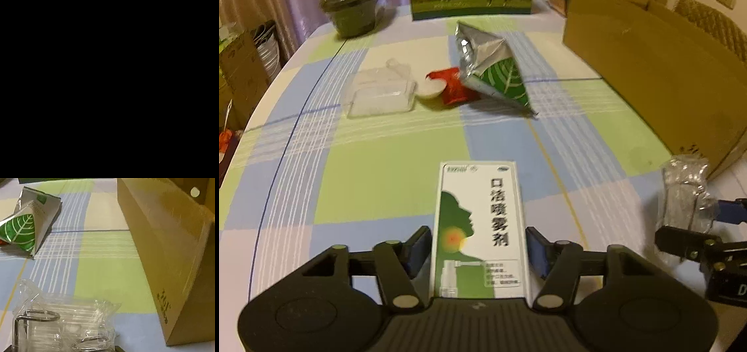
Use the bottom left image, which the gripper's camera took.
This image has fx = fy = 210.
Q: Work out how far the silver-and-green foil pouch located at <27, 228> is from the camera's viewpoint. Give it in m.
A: 0.308m.
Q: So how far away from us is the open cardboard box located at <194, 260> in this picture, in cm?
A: 13.6cm.
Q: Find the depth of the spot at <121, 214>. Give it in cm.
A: 40.2cm.
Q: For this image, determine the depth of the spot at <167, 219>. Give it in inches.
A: 6.9in.
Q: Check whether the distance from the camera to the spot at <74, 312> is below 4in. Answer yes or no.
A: No.
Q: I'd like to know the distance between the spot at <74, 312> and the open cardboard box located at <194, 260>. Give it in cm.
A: 8.7cm.
